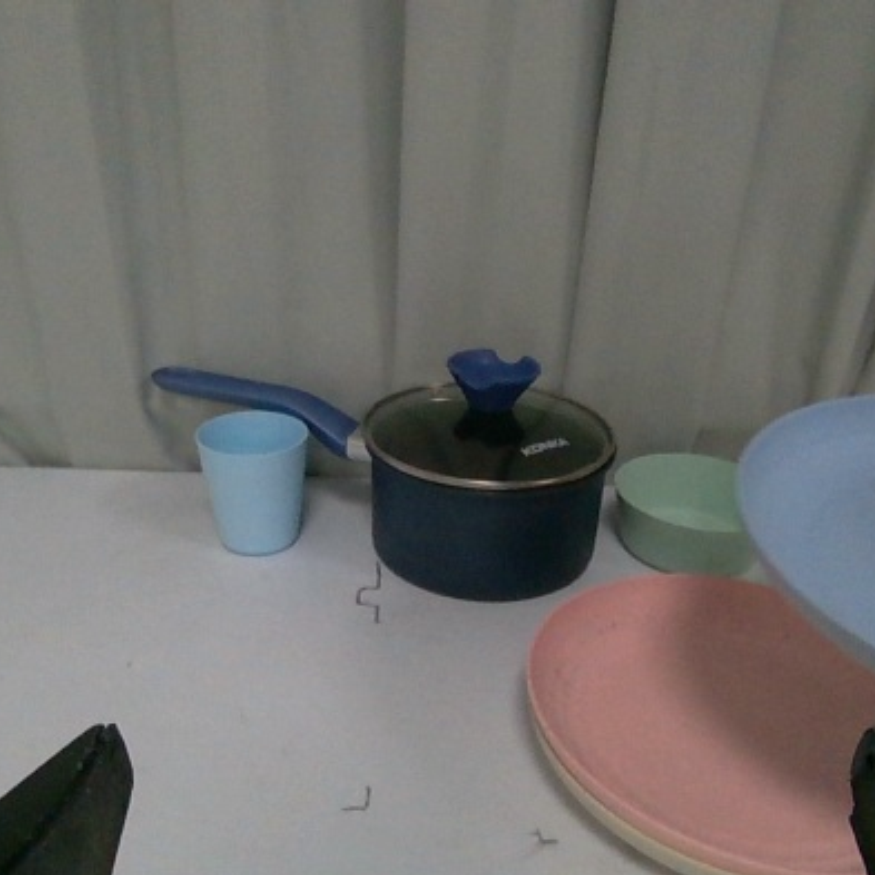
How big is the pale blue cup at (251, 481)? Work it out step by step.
Actual span ≈ 10.2 cm
Edge pixels: (251, 410), (251, 553)
Span in the image = 553 − 410 = 143 px
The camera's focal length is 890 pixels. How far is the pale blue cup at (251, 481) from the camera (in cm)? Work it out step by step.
Distance from the camera = focal length × actual span ÷ span in the image = 890 × 10.2 ÷ 143 = 63.5 cm
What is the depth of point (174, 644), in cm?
53.6
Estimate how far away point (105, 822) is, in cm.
9.4
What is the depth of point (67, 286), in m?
0.619
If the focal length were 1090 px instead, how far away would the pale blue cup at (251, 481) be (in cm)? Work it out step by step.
Distance from the camera = focal length × actual span ÷ span in the image = 1090 × 10.2 ÷ 143 = 77.7 cm
